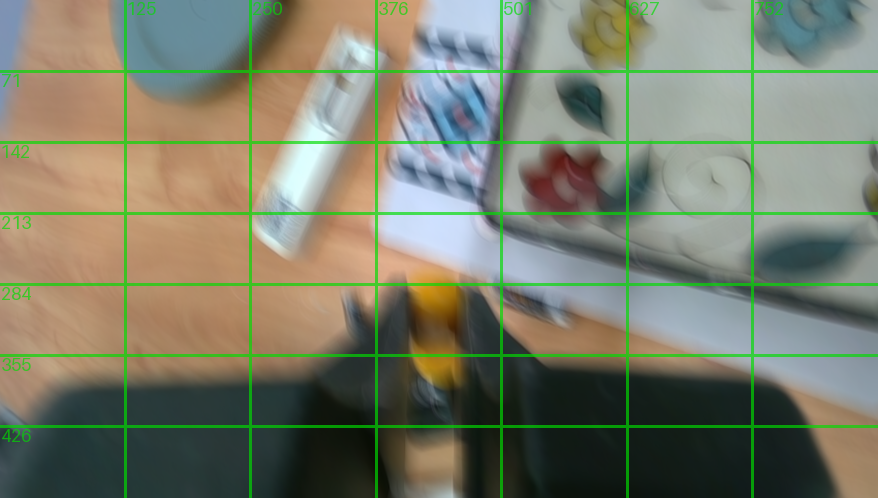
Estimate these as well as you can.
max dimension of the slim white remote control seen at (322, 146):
6 in
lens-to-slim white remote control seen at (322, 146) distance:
11 in
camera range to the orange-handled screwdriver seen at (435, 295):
5 in
